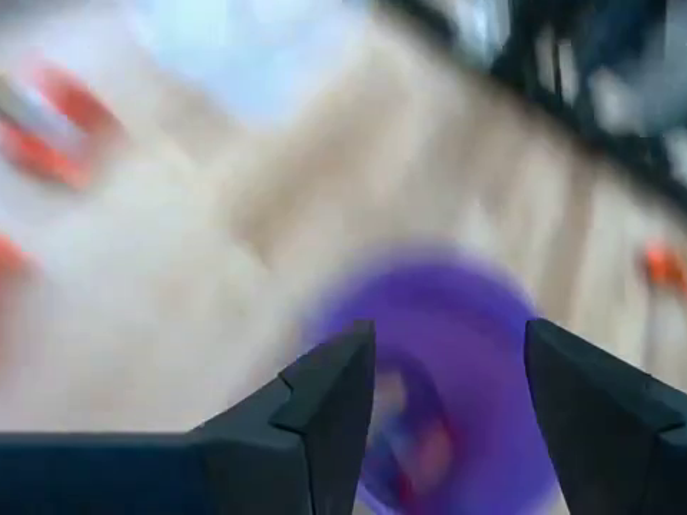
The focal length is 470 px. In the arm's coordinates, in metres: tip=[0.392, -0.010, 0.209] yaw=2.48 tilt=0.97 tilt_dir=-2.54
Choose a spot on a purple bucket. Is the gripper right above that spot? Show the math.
Purple bucket: pixel (450, 314)
Going straight down, the gripper lands at: (285, 468)
Gap right in the image: about 0.077 m
Gap up in the image: about 0.085 m
Image right, in the arm's axes = (cos(yaw), sin(yaw)) = (cos(2.48), sin(2.48)) = (-0.789, 0.614)
Image up, in the arm's axes = (-sin(yaw), cos(yaw)) = (-0.614, -0.789)
Move = gap right * image right + gap up * image up = 0.077 * (-0.789, 0.614) + 0.085 * (-0.614, -0.789) = (-0.113, -0.020) m
New position = tip + move = (0.392, -0.010) + (-0.113, -0.020) = (0.279, -0.030) m
Length of the move = sqrt((-0.113)^2 + (-0.020)^2) = 0.115 m
Lined up (within 0.02 m)? 0.115 >= 0.02, so no
